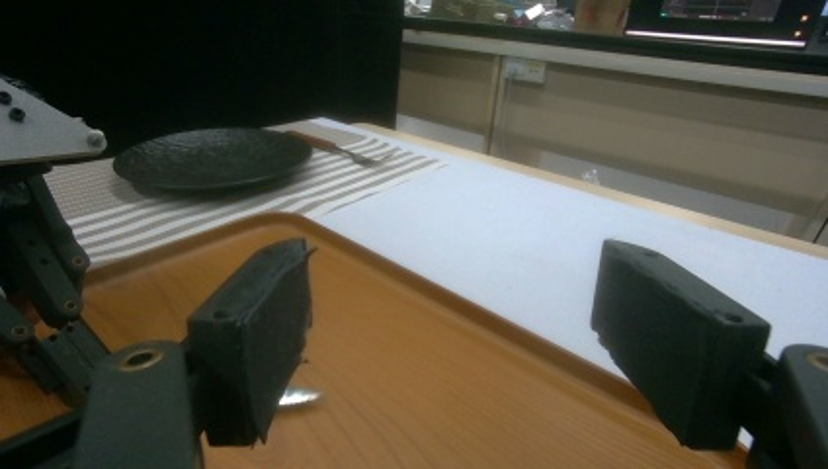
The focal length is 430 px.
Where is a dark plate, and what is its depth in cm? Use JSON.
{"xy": [213, 159], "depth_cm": 50.6}
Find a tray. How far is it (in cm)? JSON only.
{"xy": [455, 393], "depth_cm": 22.8}
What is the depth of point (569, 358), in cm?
24.4
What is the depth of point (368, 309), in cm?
28.5
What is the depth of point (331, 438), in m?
0.199
